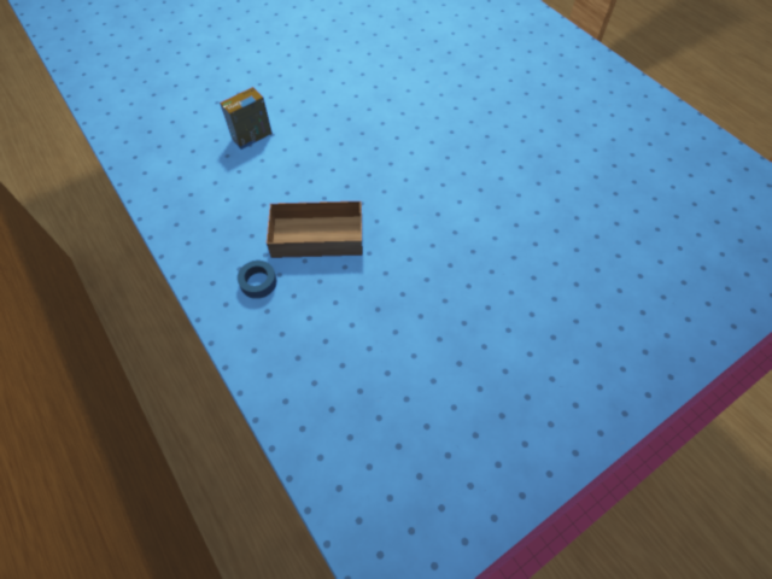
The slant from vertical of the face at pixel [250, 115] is 0 degrees.
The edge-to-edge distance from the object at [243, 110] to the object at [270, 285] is 236 mm.
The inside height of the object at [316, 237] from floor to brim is 36 mm.
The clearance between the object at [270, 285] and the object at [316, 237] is 18 mm.
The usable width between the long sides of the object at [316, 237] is 68 mm.
